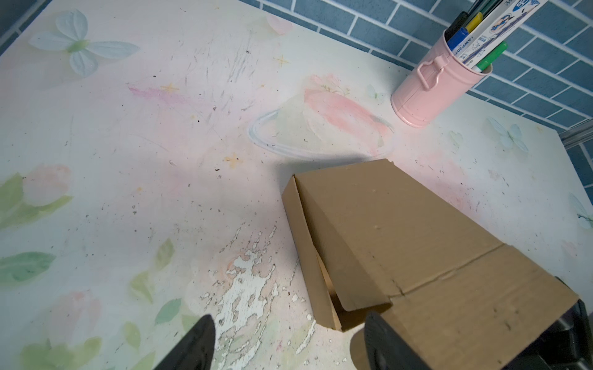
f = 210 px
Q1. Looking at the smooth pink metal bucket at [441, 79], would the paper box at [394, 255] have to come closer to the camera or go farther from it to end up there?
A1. Farther.

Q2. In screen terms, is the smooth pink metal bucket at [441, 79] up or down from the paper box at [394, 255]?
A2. Up.

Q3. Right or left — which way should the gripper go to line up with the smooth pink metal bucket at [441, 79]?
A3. Right.

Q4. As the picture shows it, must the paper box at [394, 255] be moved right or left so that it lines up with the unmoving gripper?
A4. Left.

